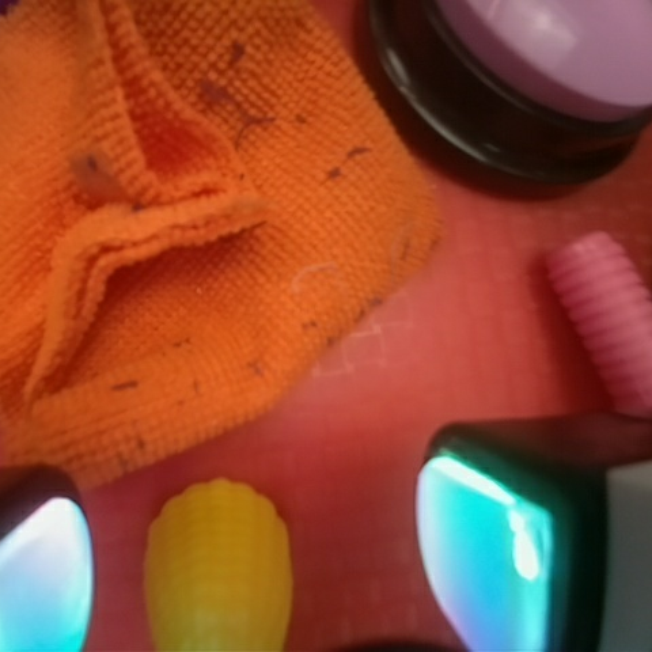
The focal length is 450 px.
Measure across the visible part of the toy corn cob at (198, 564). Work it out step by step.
Actual span ≈ 3.0 cm
Edges: (144, 564), (291, 564)
Span in pixels = 291 − 144 = 147 px
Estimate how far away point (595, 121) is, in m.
0.092
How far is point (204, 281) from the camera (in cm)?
8.8
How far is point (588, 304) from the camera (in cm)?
10.2
